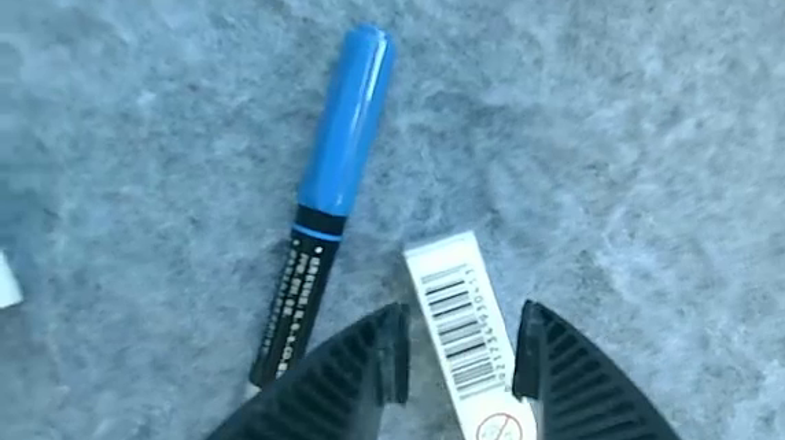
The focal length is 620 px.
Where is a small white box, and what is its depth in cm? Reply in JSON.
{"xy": [446, 267], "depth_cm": 13.9}
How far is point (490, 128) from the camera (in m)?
0.143
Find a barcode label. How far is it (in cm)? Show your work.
Position in the image: (468, 341)
Edges: (445, 270), (483, 391)
Size in the image = √((483 - 445)² + (391 - 270)²) = 127 px
True size ≈ 2.9 cm
Depth = focal length · true size / size in the image = 620 · 2.9 / 127 = 14.2 cm
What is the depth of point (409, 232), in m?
0.144
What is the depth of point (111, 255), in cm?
14.0
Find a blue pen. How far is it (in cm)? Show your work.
Position in the image: (358, 88)
Edges: (298, 204), (346, 219)
Size in the image = √((346 - 298)² + (219 - 204)²) = 50 px
True size ≈ 1.1 cm
Depth = focal length · true size / size in the image = 620 · 1.1 / 50 = 13.6 cm
